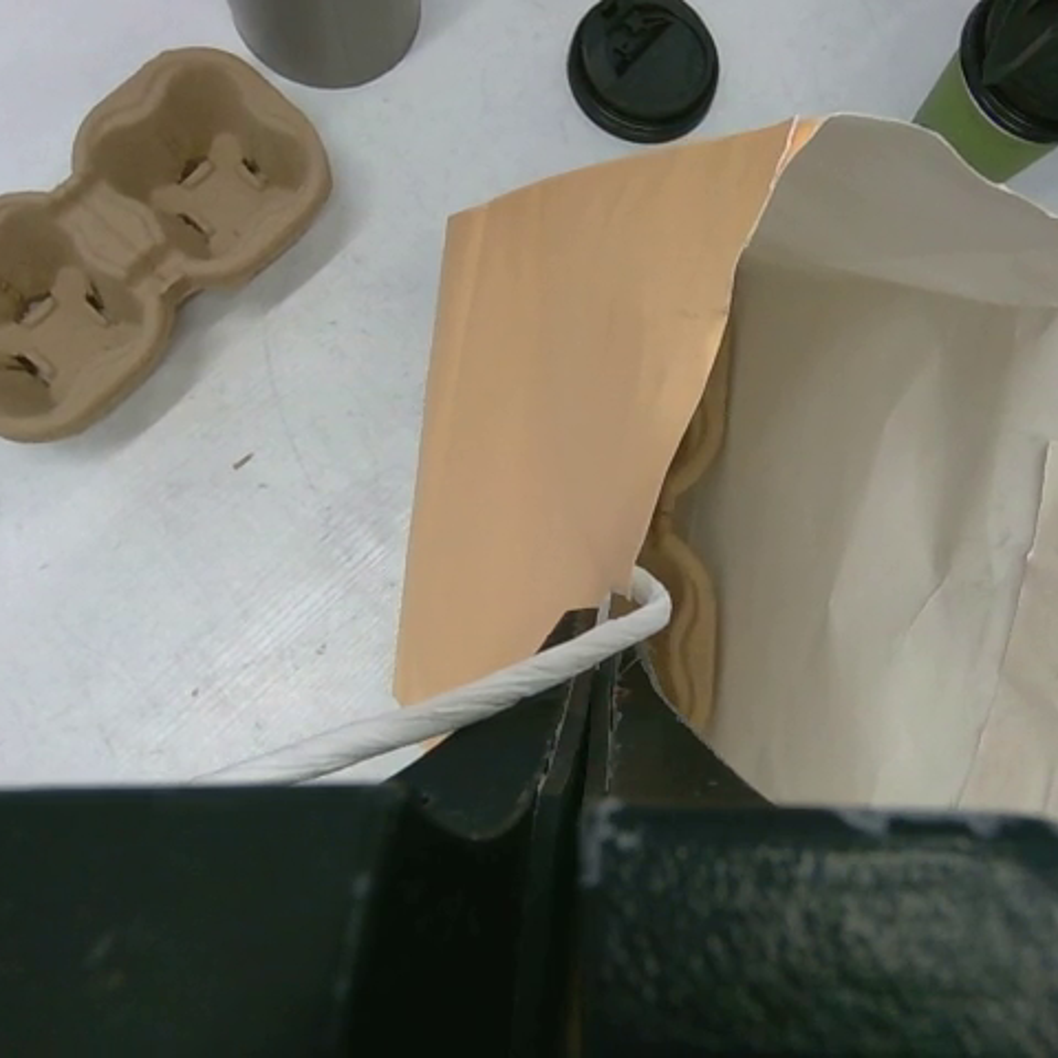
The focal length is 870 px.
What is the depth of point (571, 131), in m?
0.511
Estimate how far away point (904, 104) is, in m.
0.549
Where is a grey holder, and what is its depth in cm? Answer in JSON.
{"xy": [318, 42], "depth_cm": 45.4}
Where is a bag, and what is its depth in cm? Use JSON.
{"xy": [970, 505], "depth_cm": 23.4}
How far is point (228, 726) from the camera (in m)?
0.447
